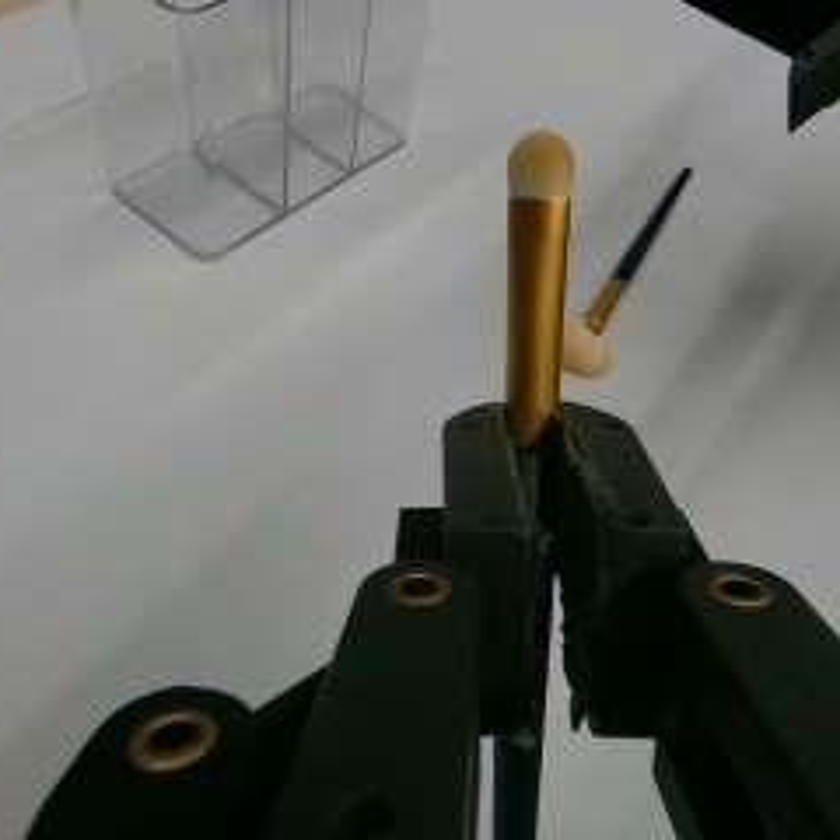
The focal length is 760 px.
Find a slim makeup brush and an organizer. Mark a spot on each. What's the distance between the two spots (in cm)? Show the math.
Slim makeup brush: at (586, 348), depth ≈ 30.5 cm
Organizer: at (250, 92), depth ≈ 26.1 cm
Gap in the image plane ≈ 14.9 cm
Depth gap = 30.5 - 26.1 = 4.4 cm
Straight-line distance = √(gap in the image plane² + depth gap²) = √(14.9² + 4.4²) = 15.5 cm
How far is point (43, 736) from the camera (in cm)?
20.2
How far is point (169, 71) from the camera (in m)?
0.237
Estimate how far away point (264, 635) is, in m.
0.228
